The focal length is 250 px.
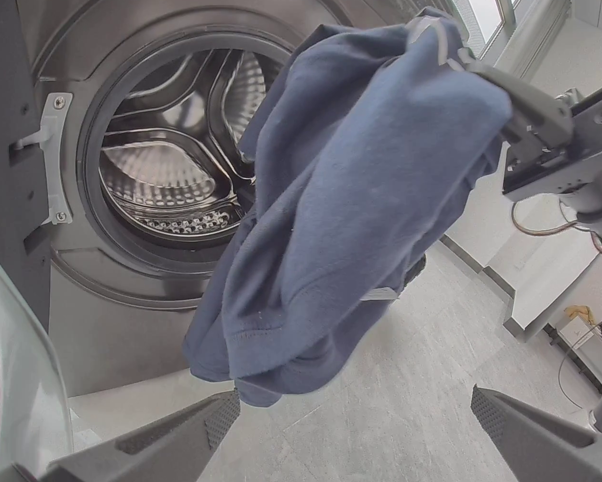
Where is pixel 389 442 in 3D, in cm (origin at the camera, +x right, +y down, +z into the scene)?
(21.4, 53.5, 49.8)

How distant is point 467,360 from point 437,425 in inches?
18.46

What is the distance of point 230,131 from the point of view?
546mm

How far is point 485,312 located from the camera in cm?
138.6

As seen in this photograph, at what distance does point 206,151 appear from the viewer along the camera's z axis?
0.549 m

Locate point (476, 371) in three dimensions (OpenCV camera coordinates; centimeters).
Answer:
(77.8, 58.7, 84.4)

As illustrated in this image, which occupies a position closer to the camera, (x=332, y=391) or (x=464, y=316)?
(x=332, y=391)

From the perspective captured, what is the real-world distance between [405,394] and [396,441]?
0.173 meters

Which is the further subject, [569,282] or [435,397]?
[569,282]

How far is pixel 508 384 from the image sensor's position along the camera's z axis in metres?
0.829

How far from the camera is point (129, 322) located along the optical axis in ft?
1.114

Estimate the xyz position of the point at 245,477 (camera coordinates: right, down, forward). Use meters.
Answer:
(-0.134, 0.453, 0.360)

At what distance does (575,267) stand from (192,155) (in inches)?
82.83

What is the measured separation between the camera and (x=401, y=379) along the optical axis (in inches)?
27.50

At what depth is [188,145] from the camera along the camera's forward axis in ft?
1.696

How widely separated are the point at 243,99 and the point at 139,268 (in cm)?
40.6

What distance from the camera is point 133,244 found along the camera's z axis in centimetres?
29.7

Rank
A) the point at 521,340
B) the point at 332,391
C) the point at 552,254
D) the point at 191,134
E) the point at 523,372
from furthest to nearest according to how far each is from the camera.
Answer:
1. the point at 552,254
2. the point at 521,340
3. the point at 523,372
4. the point at 332,391
5. the point at 191,134

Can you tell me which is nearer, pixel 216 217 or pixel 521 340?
pixel 216 217

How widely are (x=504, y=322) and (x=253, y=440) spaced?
182.2cm

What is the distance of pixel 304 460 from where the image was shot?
0.421 metres

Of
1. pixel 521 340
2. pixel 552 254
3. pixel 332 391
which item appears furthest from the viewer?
pixel 552 254

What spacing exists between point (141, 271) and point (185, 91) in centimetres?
34.7
